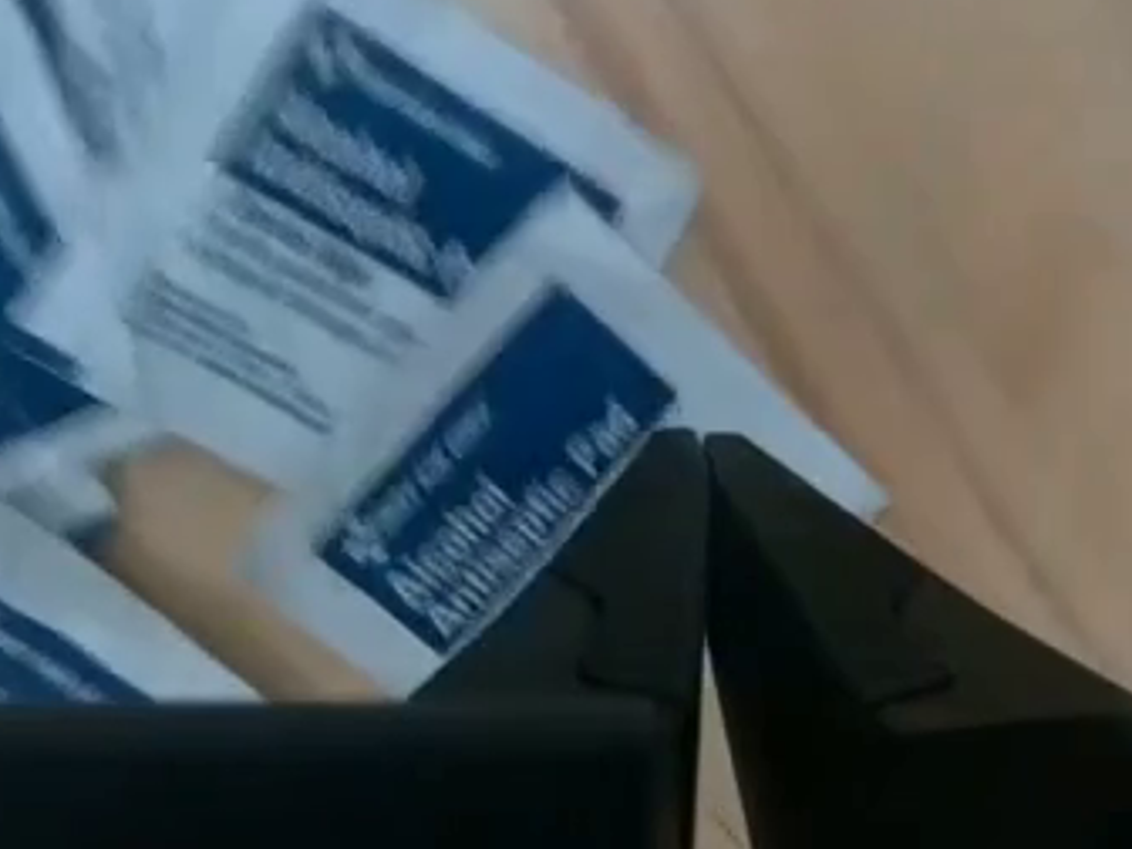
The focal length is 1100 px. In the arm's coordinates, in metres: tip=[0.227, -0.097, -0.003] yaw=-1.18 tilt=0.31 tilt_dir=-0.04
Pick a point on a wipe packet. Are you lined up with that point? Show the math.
Wipe packet: pixel (375, 143)
Spot straight below the gripper: (686, 459)
Error right in the image ~ -0.032 m
Error up in the image ~ 0.033 m
Image right, in the arm's axes = (cos(yaw), sin(yaw)) = (cos(-1.18), sin(-1.18)) = (0.381, -0.925)
Image up, in the arm's axes = (-sin(yaw), cos(yaw)) = (0.925, 0.381)
Move = error right * image right + error up * image up = -0.032 * (0.381, -0.925) + 0.033 * (0.925, 0.381) = (0.018, 0.042) m
Goal = tip + move = (0.227, -0.097) + (0.018, 0.042) = (0.245, -0.055) m
Distance to move = sqrt(0.018**2 + 0.042**2) = 0.046 m
Lined up (within 0.02 m)? 0.046 >= 0.02, so no
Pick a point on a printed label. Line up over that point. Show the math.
Printed label: pixel (473, 507)
Spot straight below the gripper: (686, 459)
Error right in the image ~ -0.023 m
Error up in the image ~ -0.005 m
Image right, in the arm's axes = (cos(yaw), sin(yaw)) = (cos(-1.18), sin(-1.18)) = (0.381, -0.925)
Image up, in the arm's axes = (-sin(yaw), cos(yaw)) = (0.925, 0.381)
Move = error right * image right + error up * image up = -0.023 * (0.381, -0.925) + (-0.005) * (0.925, 0.381) = (-0.013, 0.019) m
Goal = tip + move = (0.227, -0.097) + (-0.013, 0.019) = (0.214, -0.078) m
Distance to move = sqrt((-0.013)**2 + 0.019**2) = 0.023 m
Lined up to begin with (within 0.02 m)? 0.023 >= 0.02, so no
